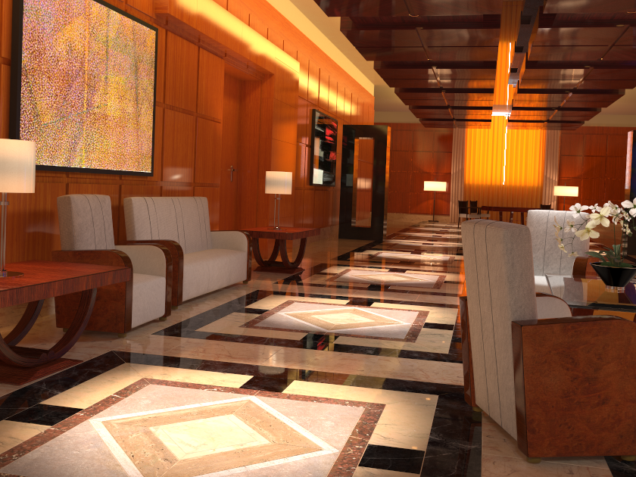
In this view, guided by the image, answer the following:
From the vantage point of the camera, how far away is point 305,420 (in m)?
3.16

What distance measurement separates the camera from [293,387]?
3671mm

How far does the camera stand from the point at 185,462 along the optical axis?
104 inches

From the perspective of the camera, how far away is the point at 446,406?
11.3 ft

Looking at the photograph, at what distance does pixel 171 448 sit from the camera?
278 cm

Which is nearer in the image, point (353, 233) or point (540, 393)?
point (540, 393)

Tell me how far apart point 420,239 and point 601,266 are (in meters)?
11.1

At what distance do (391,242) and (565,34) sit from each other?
6.28m

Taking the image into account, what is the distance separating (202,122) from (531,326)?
5872 mm

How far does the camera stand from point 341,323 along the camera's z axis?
17.8 feet

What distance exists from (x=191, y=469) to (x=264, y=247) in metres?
7.47

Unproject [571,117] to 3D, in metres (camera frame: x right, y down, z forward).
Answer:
(6.89, -3.28, 17.96)

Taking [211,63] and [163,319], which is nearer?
[163,319]

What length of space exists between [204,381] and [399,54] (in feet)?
26.6

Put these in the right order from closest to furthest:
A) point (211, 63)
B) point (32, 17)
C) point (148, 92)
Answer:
point (32, 17), point (148, 92), point (211, 63)

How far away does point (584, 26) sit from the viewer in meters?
8.41

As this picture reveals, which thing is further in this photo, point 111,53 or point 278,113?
point 278,113

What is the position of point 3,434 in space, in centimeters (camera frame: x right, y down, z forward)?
(-131, 82, 287)

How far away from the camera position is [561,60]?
1101 centimetres

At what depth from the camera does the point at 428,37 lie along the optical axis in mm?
9350

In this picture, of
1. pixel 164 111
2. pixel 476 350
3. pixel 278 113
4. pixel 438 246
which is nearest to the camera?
pixel 476 350

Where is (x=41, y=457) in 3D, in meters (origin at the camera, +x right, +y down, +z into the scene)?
(-1.06, 0.84, 2.65)

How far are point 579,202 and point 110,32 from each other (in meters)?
21.8
